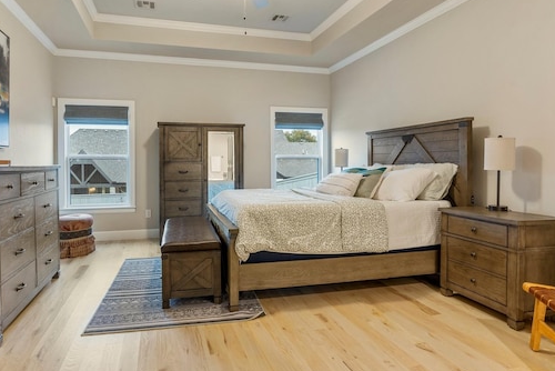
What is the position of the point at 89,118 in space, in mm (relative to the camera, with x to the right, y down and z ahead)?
(-2734, -976, 4693)

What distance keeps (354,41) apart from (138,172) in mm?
3597

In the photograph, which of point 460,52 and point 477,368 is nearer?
point 477,368

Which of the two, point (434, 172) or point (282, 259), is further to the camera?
point (434, 172)

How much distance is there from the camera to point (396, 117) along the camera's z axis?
436 cm

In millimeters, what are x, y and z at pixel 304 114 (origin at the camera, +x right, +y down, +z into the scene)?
(455, -1221, 5801)

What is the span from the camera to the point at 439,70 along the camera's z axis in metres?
3.71

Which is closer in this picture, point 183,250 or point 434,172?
point 183,250

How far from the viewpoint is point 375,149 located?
15.2 ft

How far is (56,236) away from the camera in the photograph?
127 inches

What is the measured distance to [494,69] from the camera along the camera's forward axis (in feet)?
10.2

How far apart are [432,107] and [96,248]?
14.8 feet

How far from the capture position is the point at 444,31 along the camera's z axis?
3608 mm

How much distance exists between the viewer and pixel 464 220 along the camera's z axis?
286 cm

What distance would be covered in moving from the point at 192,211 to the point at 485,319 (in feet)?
11.2

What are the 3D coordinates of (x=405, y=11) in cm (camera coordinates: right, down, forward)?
(137, -187, 365)

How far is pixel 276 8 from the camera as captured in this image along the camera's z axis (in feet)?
13.3

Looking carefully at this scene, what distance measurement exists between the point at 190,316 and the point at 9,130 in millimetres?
2574

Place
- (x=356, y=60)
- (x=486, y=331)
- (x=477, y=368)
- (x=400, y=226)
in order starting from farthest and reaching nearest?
(x=356, y=60), (x=400, y=226), (x=486, y=331), (x=477, y=368)

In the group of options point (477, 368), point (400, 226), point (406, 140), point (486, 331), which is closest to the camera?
point (477, 368)

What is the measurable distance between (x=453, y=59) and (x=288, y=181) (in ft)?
10.1

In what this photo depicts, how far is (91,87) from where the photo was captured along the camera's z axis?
4.67 metres

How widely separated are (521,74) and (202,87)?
3.97m
